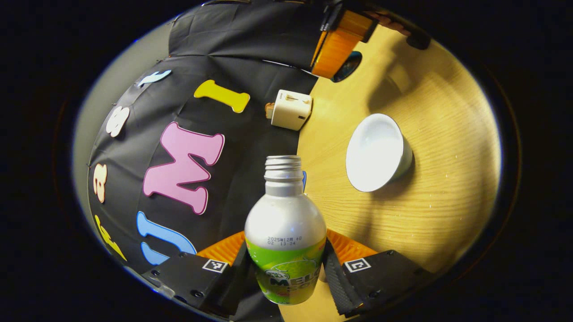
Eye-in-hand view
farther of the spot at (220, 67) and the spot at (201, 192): the spot at (220, 67)
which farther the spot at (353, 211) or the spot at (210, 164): the spot at (210, 164)
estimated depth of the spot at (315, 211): 9.5 cm
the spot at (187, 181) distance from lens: 45.0 cm
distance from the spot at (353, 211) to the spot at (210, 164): 52.1 cm
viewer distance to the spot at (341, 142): 32.4 cm
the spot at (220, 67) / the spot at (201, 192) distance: 76.7 cm
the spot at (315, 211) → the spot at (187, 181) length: 53.6 cm
